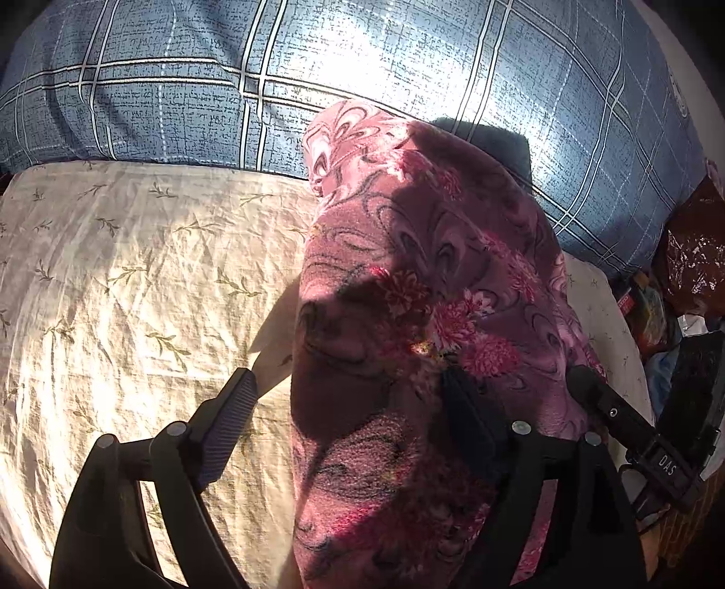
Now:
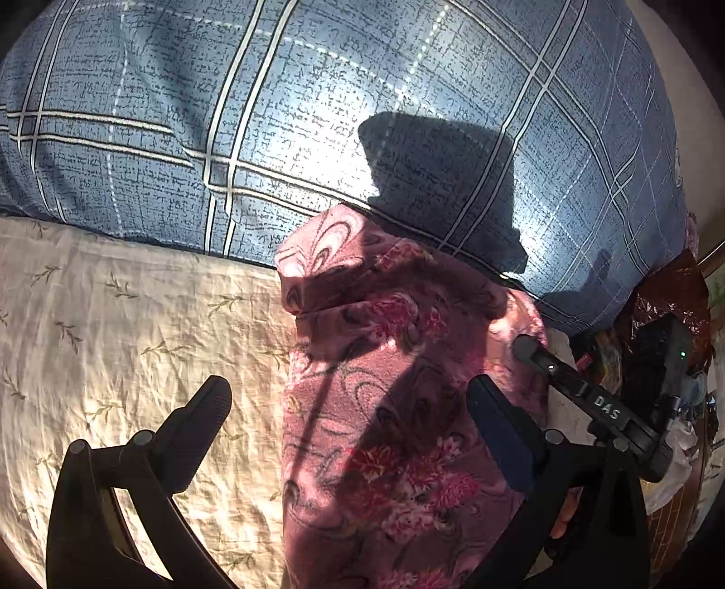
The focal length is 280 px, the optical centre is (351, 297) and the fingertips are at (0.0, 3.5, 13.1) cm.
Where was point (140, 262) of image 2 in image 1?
[181, 175]
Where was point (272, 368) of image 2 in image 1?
[297, 241]
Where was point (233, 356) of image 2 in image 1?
[260, 230]
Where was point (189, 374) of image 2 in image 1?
[217, 242]
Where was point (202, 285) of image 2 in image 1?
[236, 187]
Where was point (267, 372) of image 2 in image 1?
[292, 244]
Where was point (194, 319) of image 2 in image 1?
[226, 207]
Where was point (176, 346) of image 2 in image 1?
[207, 224]
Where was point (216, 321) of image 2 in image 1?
[247, 209]
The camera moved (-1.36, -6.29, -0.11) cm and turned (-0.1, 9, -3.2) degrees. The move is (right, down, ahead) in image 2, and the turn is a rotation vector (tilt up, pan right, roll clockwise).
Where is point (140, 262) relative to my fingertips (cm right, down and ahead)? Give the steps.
Match in image 1: (181, 175)
Lens distortion: too large to triangulate
Depth by eye ~ 13.5 cm
Right of the camera ~ -13.0 cm
Down from the camera ~ -2.2 cm
Offset = (right, down, depth) - fingertips = (-13.0, -2.2, 13.5) - (0.0, 3.5, 13.1) = (-13.0, -5.7, 0.4) cm
Between the fingers? no
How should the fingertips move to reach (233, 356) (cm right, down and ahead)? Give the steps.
Match in image 1: (260, 230)
Lens distortion: small
Corrected for the turn = (260, 230) rotated by (0.1, -9, 3.2) degrees = (213, 218)
Parallax in y = 218 - 356 = -138 px
Pixels from centre = 218 - 297 = -79 px
Depth = (focal length * move down - pixels from centre * move ahead) / parallax = (280 * (-6.29) - (-79) * (-0.11)) / (-138) = (-1761.2 - 8.69) / (-138) = -1769.89 / (-138) = 12.8 cm
Right of the camera ~ -5.8 cm
Down from the camera ~ 2.9 cm
Offset = (right, down, depth) - fingertips = (-5.8, 2.9, 12.8) - (0.0, 3.5, 13.1) = (-5.8, -0.6, -0.3) cm
Between the fingers? no
